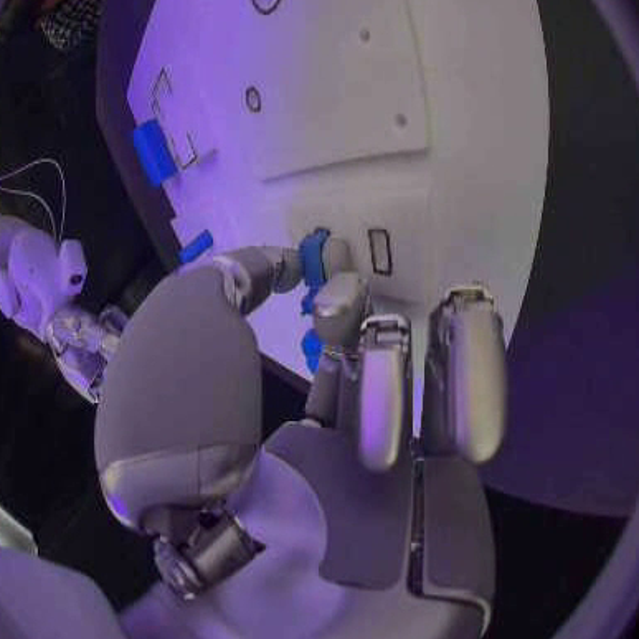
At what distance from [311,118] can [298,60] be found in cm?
2.4

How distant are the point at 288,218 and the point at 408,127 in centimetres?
9.1

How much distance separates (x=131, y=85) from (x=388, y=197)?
32.3 centimetres

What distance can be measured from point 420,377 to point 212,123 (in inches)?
8.87

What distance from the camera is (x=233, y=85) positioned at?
9.9 centimetres

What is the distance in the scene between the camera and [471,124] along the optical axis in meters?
0.06

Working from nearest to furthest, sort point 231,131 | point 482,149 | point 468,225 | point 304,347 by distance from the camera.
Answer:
point 482,149 < point 468,225 < point 231,131 < point 304,347

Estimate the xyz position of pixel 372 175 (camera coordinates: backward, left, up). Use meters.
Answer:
(-0.099, -0.027, 0.055)

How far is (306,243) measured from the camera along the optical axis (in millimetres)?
124

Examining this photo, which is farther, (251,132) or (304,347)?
(304,347)

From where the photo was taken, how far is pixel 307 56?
0.07m

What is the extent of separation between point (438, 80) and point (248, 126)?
0.11m

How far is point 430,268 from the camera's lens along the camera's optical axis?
0.11m

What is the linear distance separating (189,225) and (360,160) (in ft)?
0.77

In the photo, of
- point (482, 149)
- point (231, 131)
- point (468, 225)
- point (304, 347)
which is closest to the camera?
point (482, 149)

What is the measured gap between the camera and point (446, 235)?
9.6cm

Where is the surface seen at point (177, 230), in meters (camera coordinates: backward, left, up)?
(-0.268, 0.202, 0.100)

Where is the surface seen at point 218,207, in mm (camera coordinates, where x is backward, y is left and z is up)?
(-184, 93, 83)

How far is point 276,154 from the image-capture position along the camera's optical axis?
11.5 cm

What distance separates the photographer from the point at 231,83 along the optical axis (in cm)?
9.9

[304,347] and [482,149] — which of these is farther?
[304,347]

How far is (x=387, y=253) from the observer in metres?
0.12

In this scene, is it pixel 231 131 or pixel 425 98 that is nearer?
pixel 425 98
